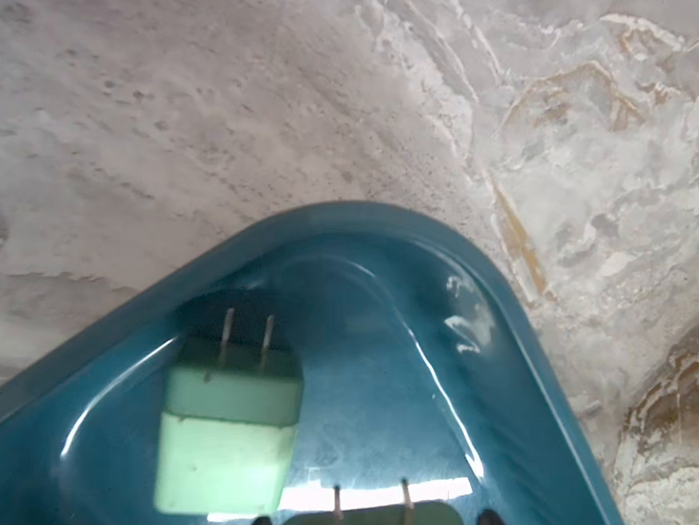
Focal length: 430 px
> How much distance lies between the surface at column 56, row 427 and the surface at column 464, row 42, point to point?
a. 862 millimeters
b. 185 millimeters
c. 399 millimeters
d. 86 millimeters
b.
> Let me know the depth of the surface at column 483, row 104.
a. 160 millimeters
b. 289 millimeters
a.
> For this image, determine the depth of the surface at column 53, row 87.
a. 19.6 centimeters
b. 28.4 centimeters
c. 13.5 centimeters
c.
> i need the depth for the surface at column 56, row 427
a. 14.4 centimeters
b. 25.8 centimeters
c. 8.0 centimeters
a.
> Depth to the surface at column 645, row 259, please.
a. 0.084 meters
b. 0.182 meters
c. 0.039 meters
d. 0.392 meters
b.
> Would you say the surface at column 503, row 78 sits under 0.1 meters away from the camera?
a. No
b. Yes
a.
